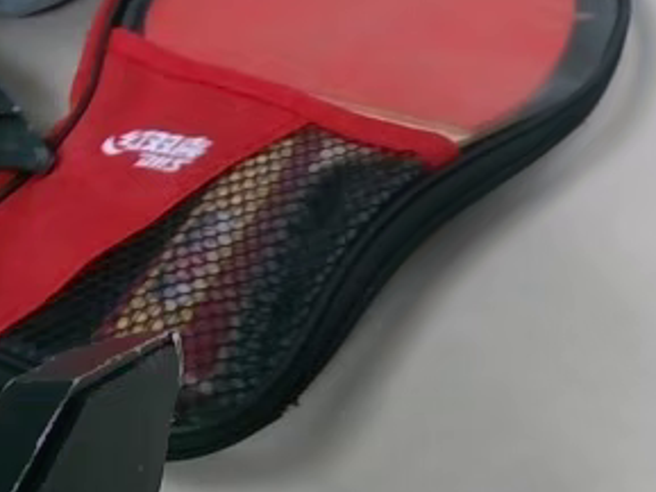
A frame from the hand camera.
What is the distance between the camera and the spot at (316, 286) (inches)?
Answer:
8.7 in
Of the two, the spot at (169, 168) and the spot at (582, 468), which one is farther back?
Answer:
the spot at (169, 168)
Tell which is farther away: the spot at (12, 246) or the spot at (484, 3).
Answer:
the spot at (484, 3)
